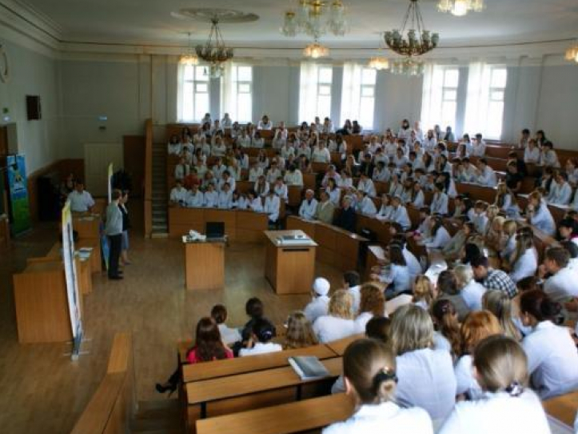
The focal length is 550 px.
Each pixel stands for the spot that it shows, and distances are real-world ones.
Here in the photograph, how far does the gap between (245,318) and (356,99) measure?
12007 millimetres

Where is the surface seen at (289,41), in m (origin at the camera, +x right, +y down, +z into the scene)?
(0.03, -5.53, 17.26)

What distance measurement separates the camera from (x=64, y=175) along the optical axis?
17231 mm

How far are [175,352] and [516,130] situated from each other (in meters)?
12.2

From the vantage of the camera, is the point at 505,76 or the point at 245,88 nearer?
the point at 505,76

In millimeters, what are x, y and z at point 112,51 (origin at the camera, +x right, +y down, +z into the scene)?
(-5627, -5262, 17599)

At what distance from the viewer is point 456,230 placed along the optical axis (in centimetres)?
936

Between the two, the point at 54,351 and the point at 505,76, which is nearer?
the point at 54,351

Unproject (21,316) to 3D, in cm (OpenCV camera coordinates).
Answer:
(-339, 126, 701)

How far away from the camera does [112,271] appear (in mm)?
9808

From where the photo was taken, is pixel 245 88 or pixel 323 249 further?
pixel 245 88

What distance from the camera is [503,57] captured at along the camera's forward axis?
15208mm

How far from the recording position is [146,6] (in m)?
11.6

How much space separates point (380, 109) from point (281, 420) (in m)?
16.1

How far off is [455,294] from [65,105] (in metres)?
15.8

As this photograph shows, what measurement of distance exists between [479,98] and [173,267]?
10697 millimetres

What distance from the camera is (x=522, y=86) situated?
49.1ft

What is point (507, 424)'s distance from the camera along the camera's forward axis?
2.07m

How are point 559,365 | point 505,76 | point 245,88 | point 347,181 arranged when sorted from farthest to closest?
point 245,88 → point 505,76 → point 347,181 → point 559,365

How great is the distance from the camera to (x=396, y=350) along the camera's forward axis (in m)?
3.08

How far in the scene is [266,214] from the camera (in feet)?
41.1

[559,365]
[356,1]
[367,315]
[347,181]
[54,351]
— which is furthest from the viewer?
[347,181]

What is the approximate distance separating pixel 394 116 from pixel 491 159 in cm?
460
